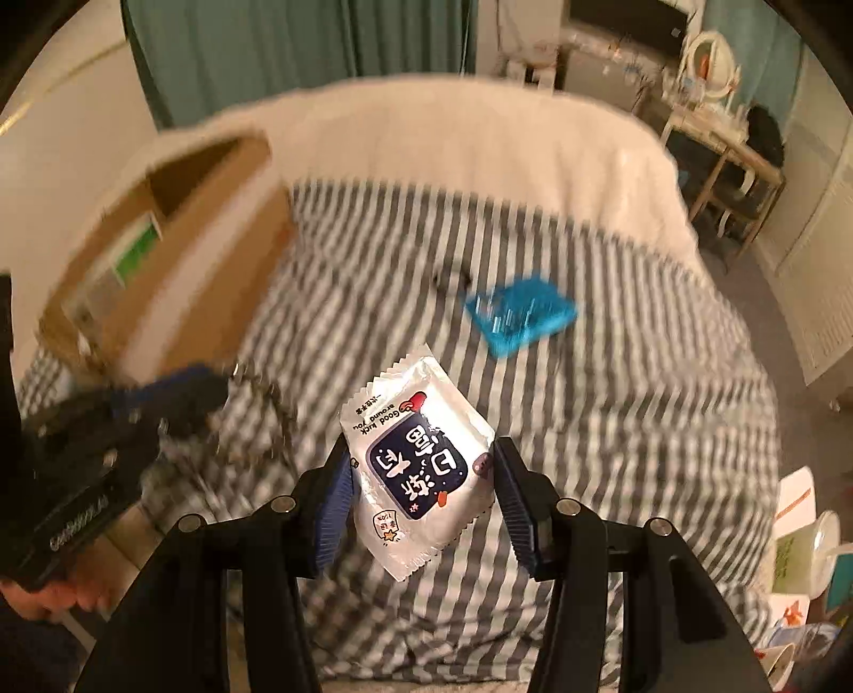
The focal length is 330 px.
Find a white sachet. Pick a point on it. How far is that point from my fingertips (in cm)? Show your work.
Where the fingertips would meet: pixel (426, 448), depth: about 12.9 cm
White sachet: pixel (421, 463), depth: about 9.7 cm
Ahead = object depth - fingertip depth = 9.7 - 12.9 = -3.2 cm
Right of the fingertips: about -0.2 cm
Down from the fingertips: about -0.4 cm
Total distance = sqrt(ahead^2 + right^2 + down^2) = sqrt((-3.2)^2 + (-0.2)^2 + (-0.4)^2) = 3.2 cm
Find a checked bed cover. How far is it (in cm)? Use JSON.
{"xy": [613, 373], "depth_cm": 23.8}
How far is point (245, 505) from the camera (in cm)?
19.9
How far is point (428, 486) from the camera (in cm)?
9.5
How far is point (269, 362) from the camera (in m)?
0.269
